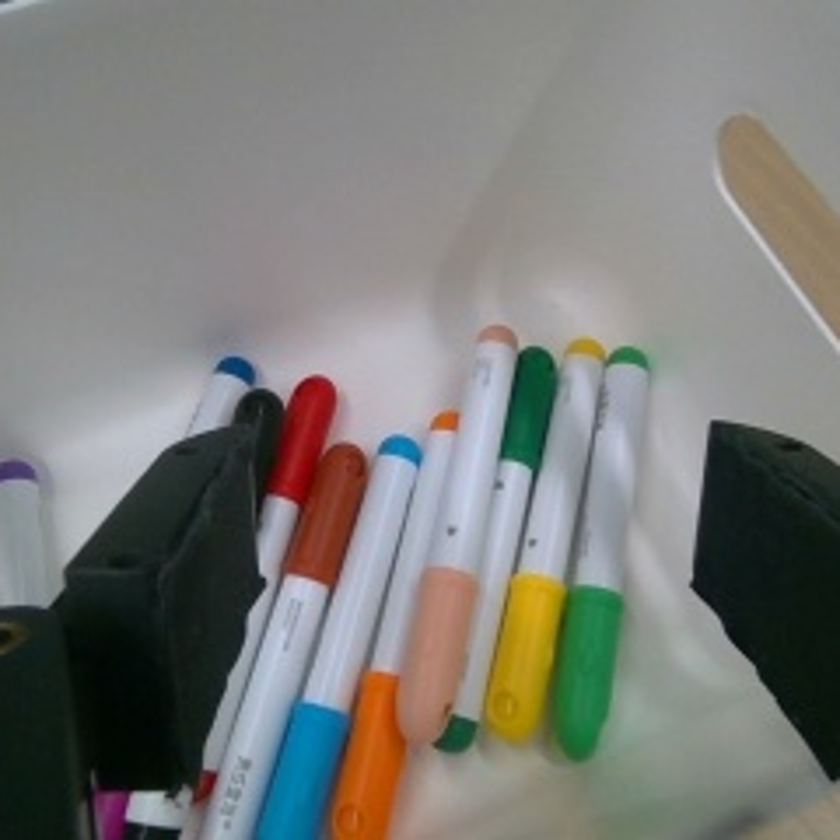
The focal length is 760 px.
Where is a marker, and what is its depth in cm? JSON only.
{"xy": [533, 600], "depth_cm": 22.8}
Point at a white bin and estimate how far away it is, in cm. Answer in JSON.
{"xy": [29, 204], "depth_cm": 18.7}
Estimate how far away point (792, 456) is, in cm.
9.0
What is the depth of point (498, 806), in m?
0.219
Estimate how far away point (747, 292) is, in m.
0.207
